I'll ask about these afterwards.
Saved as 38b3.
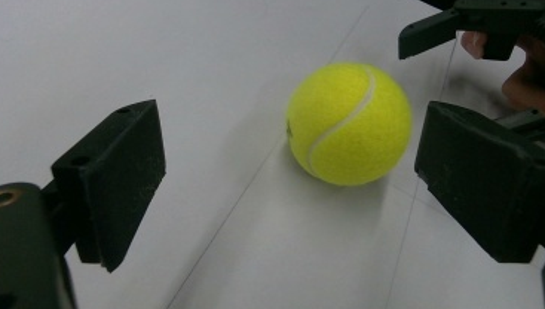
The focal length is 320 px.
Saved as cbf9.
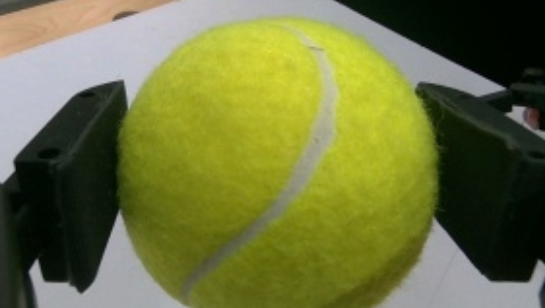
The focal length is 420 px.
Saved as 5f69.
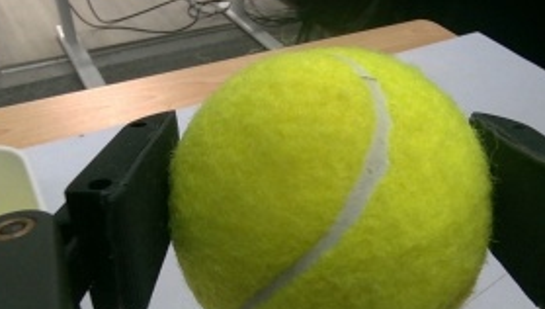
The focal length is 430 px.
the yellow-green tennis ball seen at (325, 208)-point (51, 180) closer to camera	the yellow-green tennis ball seen at (325, 208)
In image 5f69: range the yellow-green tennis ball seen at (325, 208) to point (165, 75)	486 millimetres
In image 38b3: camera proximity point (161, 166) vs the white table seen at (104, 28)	point (161, 166)
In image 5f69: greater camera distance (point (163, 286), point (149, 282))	point (163, 286)
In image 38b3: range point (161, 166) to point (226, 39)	173 millimetres
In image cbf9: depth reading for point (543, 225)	79 millimetres
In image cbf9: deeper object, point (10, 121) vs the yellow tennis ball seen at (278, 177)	point (10, 121)
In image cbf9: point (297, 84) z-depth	74 millimetres
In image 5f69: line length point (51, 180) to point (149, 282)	307 millimetres
